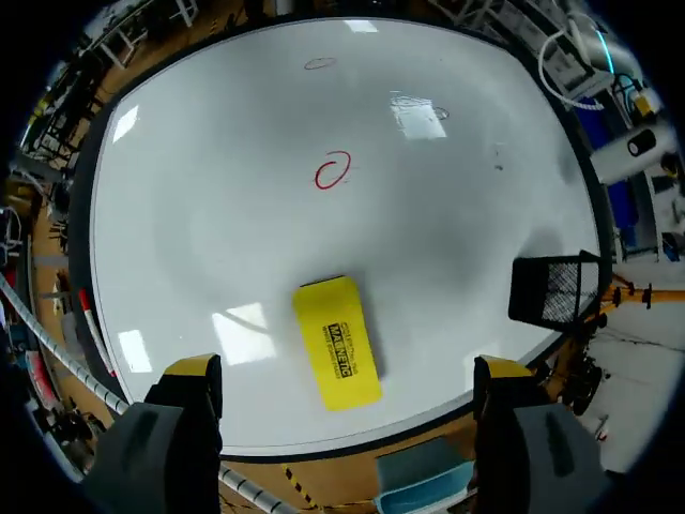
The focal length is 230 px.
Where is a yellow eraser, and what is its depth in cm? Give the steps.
Location: (326, 305)
Opposite edges: (308, 351), (367, 337)
Apparent size = √((367 − 308)² + (351 − 337)²) = 61 px
Real size ≈ 4.6 cm
Depth = focal length × real size / apparent size = 230 × 4.6 / 61 = 17.3 cm
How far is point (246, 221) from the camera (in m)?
0.184
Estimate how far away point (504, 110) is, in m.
0.225
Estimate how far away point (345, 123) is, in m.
0.197
